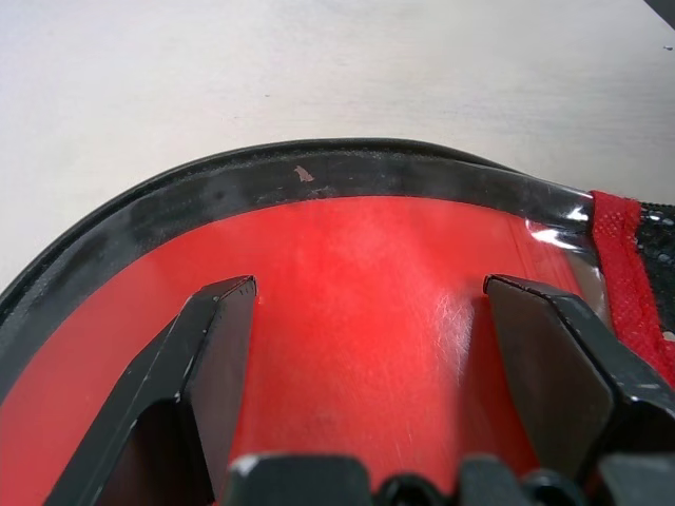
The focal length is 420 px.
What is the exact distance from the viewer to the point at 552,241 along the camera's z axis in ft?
0.388

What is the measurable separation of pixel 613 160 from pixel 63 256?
177mm

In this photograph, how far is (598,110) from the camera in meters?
0.163

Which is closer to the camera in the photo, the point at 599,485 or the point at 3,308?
the point at 599,485

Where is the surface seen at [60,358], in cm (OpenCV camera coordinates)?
(-6.6, 2.5, 9.8)

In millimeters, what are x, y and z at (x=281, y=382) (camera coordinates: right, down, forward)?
(-13, 30, 97)

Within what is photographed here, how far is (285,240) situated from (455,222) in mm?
50

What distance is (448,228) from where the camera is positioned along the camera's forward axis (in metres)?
0.122

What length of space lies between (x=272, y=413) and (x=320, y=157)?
3.02 inches

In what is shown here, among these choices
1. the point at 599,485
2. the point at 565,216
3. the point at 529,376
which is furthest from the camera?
the point at 565,216

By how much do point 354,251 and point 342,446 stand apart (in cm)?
5.1

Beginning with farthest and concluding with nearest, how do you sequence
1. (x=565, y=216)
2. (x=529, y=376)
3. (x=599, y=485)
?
(x=565, y=216) > (x=529, y=376) > (x=599, y=485)

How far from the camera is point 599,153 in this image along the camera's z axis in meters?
0.148

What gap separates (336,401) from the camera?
0.094m

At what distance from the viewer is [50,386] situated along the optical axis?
0.095m

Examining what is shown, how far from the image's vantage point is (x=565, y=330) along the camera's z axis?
70mm

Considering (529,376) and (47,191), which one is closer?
(529,376)

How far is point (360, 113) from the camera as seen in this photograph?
166 millimetres

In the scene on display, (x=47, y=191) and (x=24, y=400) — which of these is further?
(x=47, y=191)

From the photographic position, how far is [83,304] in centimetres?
10.6

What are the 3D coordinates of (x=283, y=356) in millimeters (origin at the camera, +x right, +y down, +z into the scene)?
(-13, 25, 101)

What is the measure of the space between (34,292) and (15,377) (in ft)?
0.067

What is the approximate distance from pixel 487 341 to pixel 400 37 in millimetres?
163
